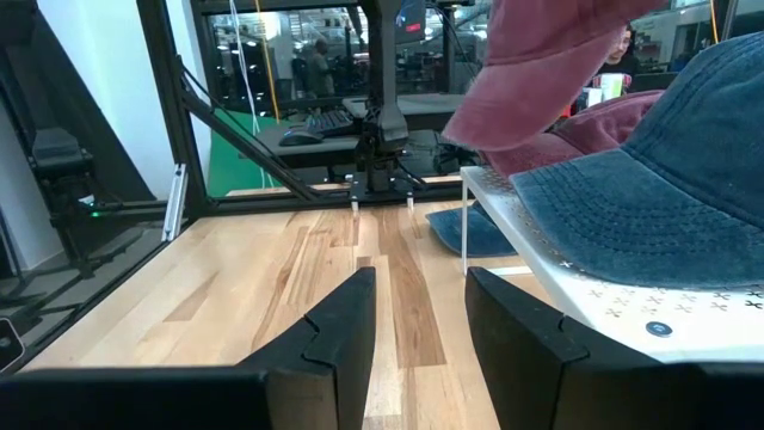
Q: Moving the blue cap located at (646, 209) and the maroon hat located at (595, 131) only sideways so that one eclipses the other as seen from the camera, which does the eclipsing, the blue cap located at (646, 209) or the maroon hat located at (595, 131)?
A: the blue cap
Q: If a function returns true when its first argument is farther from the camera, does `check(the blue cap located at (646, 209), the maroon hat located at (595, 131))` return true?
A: no
